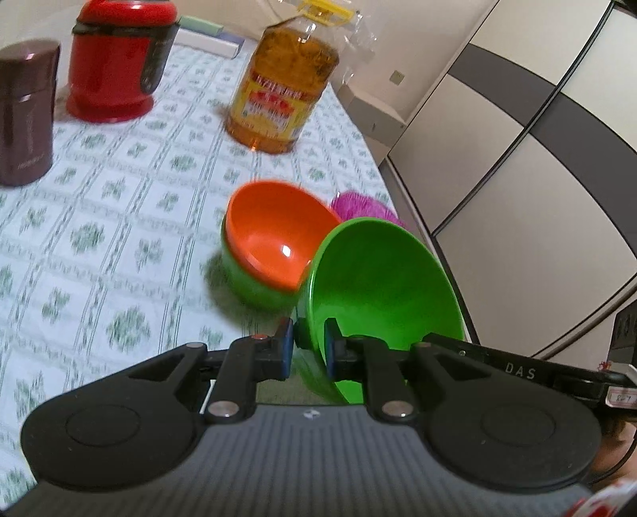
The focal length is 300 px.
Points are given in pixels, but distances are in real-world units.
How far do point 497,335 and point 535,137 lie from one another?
952 mm

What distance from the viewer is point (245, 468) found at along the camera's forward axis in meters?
0.043

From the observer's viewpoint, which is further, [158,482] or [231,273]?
[231,273]

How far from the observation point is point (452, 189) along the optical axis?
4.916ft

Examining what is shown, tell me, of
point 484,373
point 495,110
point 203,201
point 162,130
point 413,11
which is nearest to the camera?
point 484,373

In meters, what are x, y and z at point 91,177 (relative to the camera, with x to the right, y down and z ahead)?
(-0.322, -0.110, 0.341)

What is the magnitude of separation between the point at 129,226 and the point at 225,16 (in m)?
1.636

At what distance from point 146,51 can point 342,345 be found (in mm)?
552

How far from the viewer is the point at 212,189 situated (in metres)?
0.442

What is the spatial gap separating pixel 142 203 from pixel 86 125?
24.9 centimetres

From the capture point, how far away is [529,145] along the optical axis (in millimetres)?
1075

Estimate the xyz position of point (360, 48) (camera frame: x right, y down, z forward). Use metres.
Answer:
(0.319, -1.282, 1.534)

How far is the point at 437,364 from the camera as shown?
3.16 inches

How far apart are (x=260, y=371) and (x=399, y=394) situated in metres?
0.051

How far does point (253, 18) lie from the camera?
1298 mm

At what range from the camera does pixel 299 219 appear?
15.18 inches

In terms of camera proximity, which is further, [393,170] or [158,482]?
[393,170]

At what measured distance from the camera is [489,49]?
1.293m

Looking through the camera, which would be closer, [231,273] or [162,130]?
[231,273]

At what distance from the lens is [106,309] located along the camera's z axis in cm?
25.0

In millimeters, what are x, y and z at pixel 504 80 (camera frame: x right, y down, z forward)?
(1094, -965, 1196)

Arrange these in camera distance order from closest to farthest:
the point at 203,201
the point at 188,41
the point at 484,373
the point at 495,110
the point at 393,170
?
the point at 484,373 < the point at 203,201 < the point at 188,41 < the point at 495,110 < the point at 393,170

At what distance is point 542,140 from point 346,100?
112.9 cm
